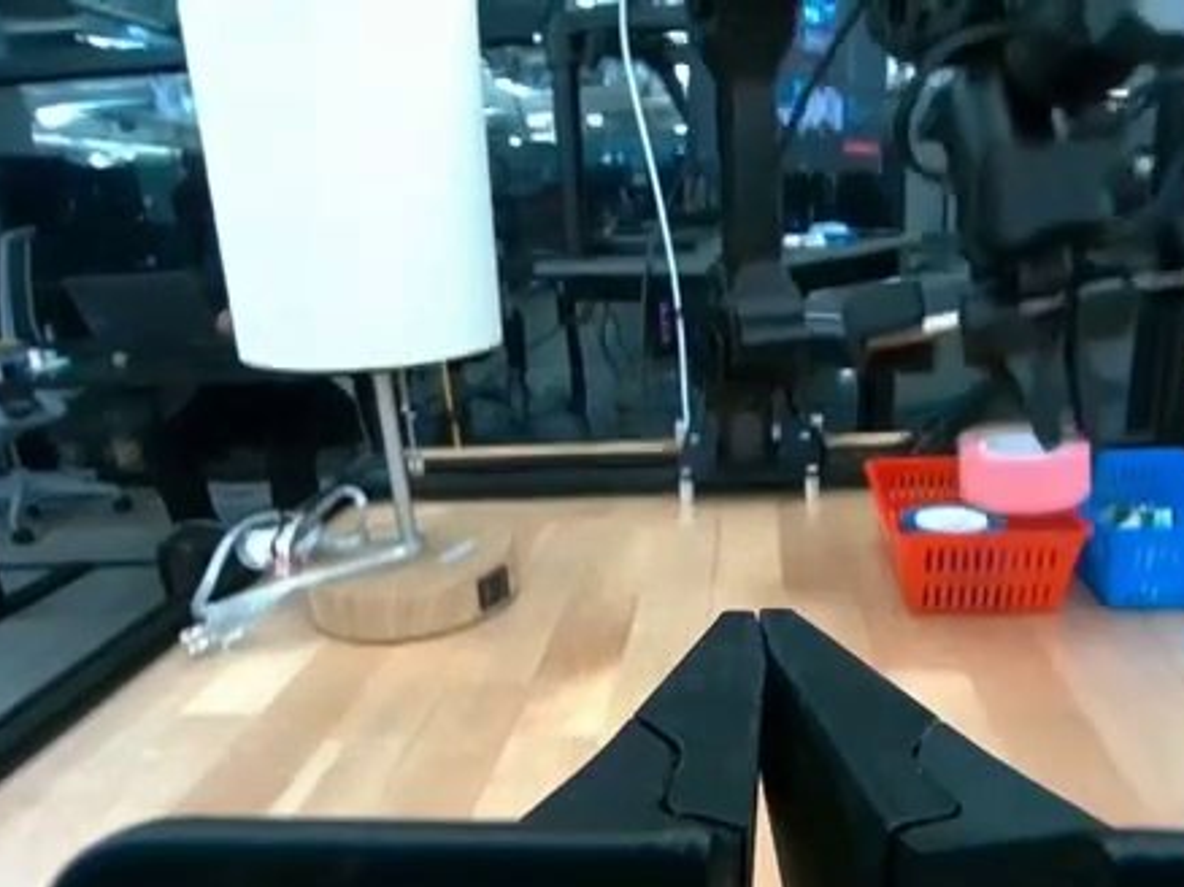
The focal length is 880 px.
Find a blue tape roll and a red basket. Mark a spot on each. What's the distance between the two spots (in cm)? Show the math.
Blue tape roll: pixel (942, 517), depth ≈ 54.7 cm
Red basket: pixel (1006, 569), depth ≈ 51.6 cm
Offset in the image plane ≈ 4.2 cm
Depth offset = 54.7 - 51.6 = 3.1 cm
Distance = sqrt(offset in the image plane^2 + depth offset^2) = sqrt(4.2^2 + 3.1^2) = 5.2 cm
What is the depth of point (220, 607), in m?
0.538
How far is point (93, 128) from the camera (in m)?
3.277
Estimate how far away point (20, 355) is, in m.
2.147
